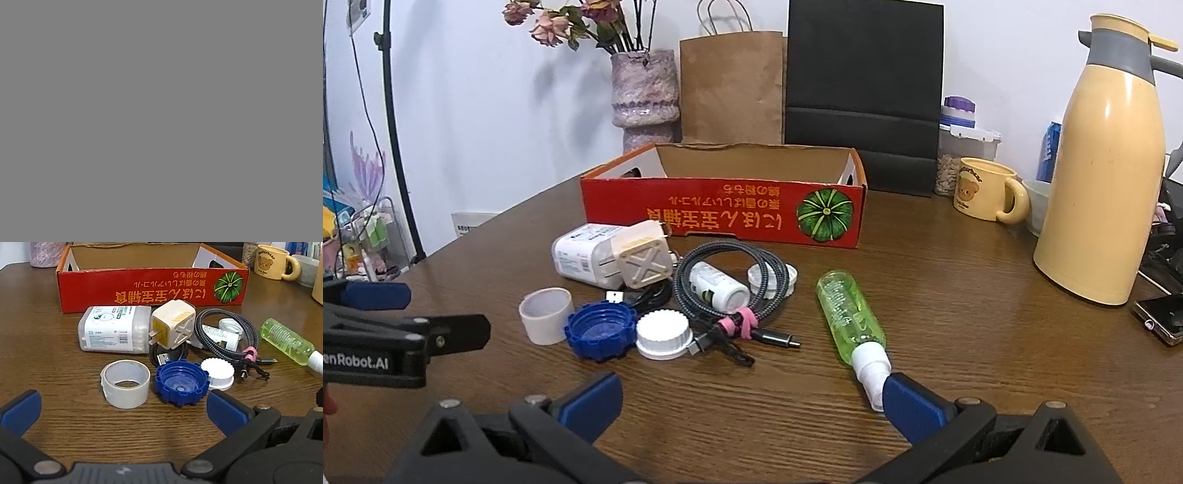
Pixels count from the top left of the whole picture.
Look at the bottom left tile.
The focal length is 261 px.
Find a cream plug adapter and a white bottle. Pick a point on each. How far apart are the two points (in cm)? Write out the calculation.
Cream plug adapter: at (173, 324), depth ~ 27.1 cm
White bottle: at (114, 329), depth ~ 29.6 cm
Difference in the image plane ~ 6.3 cm
Depth difference = 29.6 - 27.1 = 2.5 cm
Straight-line distance = sqrt(difference in the image plane**2 + depth difference**2) = sqrt(6.3**2 + 2.5**2) = 6.8 cm
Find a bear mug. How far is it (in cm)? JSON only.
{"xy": [274, 262], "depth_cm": 59.1}
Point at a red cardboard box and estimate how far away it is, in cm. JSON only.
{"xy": [154, 296], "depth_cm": 42.1}
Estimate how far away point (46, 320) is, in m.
0.398
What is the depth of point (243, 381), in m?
0.267
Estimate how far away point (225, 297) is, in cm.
43.8
